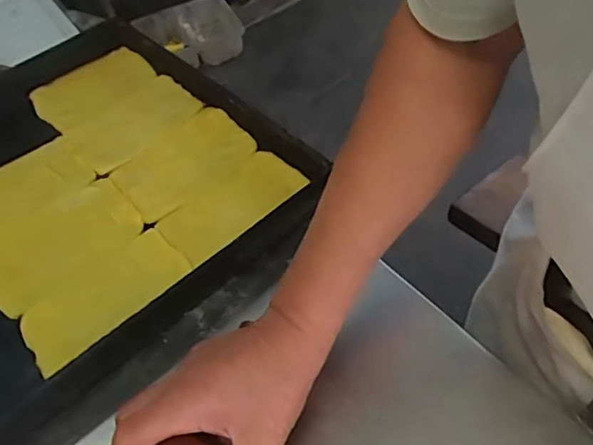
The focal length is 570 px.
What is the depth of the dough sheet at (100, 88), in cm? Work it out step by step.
Opposite edges: (38, 116), (147, 61)
True size ~ 14.2 cm
Size in pixels = sqrt((147 - 38)**2 + (116 - 61)**2) = 122 px
Depth = focal length * true size / size in pixels = 570 * 14.2 / 122 = 66.3 cm
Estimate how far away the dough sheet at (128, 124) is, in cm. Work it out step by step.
Opposite edges: (83, 155), (186, 91)
True size ~ 13.5 cm
Size in pixels = sqrt((186 - 83)**2 + (155 - 91)**2) = 121 px
Depth = focal length * true size / size in pixels = 570 * 13.5 / 121 = 63.6 cm
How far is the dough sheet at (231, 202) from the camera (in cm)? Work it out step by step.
Opposite edges: (173, 247), (288, 165)
True size ~ 13.6 cm
Size in pixels = sqrt((288 - 173)**2 + (247 - 165)**2) = 141 px
Depth = focal length * true size / size in pixels = 570 * 13.6 / 141 = 55.0 cm
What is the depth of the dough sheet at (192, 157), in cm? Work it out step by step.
Opposite edges: (130, 199), (237, 125)
True size ~ 13.5 cm
Size in pixels = sqrt((237 - 130)**2 + (199 - 125)**2) = 130 px
Depth = focal length * true size / size in pixels = 570 * 13.5 / 130 = 59.2 cm
